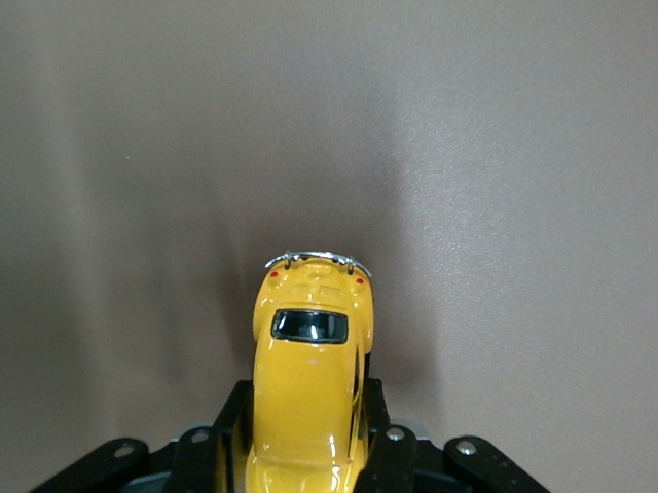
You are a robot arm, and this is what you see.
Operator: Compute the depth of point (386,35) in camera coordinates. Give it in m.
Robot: 0.152m
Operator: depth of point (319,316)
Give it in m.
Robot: 0.133m
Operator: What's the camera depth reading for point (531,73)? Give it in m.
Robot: 0.150m
